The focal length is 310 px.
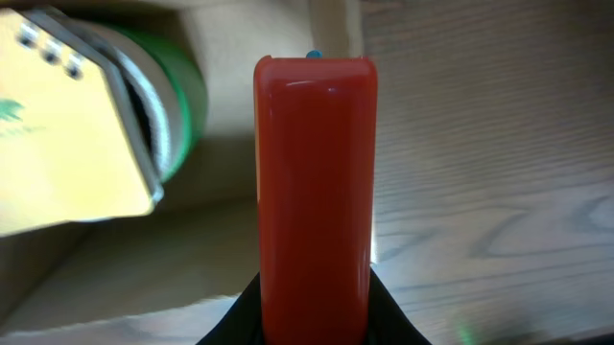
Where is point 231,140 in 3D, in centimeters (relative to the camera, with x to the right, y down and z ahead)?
(-5.4, -2.3, 21.7)

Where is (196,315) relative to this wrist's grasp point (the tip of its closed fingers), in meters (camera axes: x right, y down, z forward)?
(-0.100, 0.094, 0.181)

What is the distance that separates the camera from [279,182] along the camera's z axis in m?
0.060

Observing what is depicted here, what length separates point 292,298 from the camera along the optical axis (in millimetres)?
65

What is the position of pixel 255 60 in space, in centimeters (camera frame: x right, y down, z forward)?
(-3.4, -7.2, 19.8)

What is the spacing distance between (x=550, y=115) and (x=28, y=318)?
351mm

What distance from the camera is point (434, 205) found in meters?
0.257

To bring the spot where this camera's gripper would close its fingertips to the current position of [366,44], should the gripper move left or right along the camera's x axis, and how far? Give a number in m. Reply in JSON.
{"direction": "right", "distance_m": 0.038}

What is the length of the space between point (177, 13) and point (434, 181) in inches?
8.42

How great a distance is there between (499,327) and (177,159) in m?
0.361

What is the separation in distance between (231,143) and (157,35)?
7.8cm

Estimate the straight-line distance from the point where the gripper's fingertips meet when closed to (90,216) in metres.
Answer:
0.095

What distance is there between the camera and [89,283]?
168 mm

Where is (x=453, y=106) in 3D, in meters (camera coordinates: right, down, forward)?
(0.104, -0.048, 0.225)

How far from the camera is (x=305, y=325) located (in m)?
0.067

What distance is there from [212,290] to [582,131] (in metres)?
0.294

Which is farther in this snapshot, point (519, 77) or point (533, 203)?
point (533, 203)

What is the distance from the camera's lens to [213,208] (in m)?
0.228

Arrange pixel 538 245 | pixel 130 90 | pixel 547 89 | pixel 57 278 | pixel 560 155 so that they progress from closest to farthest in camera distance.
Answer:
pixel 130 90
pixel 57 278
pixel 547 89
pixel 560 155
pixel 538 245

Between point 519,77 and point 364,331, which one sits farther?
point 519,77

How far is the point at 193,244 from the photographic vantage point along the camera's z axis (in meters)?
0.187

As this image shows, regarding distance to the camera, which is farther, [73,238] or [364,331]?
[73,238]

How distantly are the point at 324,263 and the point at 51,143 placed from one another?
114mm

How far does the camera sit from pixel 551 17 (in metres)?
0.207

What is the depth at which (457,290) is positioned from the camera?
0.979 feet

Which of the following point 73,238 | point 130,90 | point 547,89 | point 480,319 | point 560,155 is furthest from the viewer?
point 480,319

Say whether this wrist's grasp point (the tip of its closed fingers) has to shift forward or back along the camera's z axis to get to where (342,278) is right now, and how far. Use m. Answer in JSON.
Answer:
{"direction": "back", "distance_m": 0.031}
